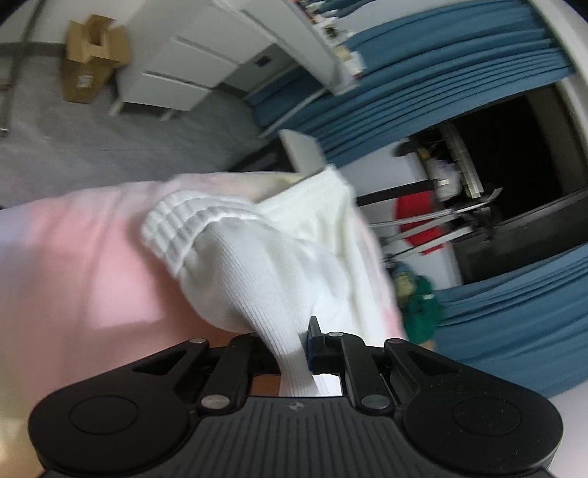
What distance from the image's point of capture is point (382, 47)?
5.011 feet

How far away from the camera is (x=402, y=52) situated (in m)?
1.488

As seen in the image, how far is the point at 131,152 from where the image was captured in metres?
0.993

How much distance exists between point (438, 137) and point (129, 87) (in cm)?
239.1

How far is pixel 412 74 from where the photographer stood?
152.3cm

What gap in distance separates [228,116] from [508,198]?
7.255 feet

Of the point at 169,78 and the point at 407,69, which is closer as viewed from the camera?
the point at 169,78

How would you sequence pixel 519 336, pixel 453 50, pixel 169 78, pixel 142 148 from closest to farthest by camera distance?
pixel 169 78
pixel 142 148
pixel 453 50
pixel 519 336

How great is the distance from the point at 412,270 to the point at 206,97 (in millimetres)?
1821

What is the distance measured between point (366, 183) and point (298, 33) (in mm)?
1260

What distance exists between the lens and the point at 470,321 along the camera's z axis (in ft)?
5.973

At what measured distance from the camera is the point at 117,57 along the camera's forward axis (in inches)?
26.78

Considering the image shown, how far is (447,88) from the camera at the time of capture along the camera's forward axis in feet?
4.795

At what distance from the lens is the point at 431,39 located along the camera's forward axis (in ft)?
4.489

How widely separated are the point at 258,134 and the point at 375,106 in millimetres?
890

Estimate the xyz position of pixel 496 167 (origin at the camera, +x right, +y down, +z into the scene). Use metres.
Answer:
(1.619, -0.719, 1.719)

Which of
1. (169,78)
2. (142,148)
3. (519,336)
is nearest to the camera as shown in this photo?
(169,78)

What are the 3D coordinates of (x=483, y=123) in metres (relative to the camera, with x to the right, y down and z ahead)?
(1.525, -1.076, 1.674)

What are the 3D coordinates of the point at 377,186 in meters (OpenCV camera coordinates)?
(0.602, -0.512, 1.932)

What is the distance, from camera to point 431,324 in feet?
5.377

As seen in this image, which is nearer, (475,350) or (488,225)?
(488,225)

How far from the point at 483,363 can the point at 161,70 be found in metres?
2.843
